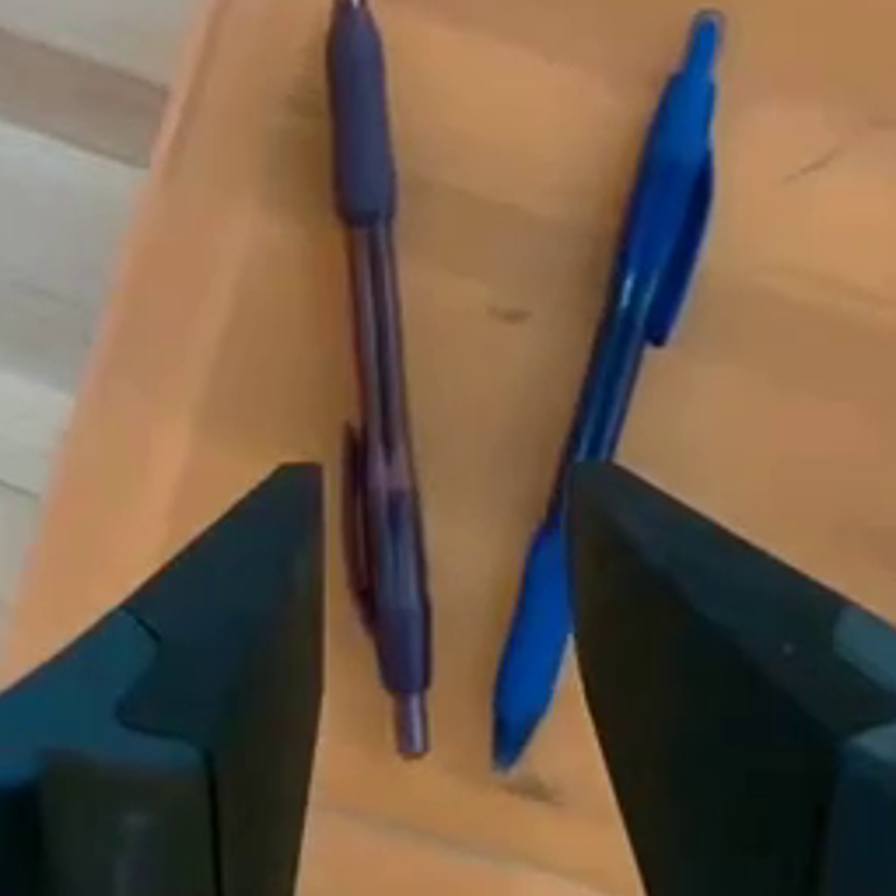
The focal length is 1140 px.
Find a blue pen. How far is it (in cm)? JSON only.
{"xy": [666, 211], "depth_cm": 20.9}
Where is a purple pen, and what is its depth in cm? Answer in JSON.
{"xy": [386, 568], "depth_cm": 21.0}
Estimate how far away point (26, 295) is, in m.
0.216
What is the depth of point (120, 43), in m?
0.216
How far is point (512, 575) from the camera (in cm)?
21.6
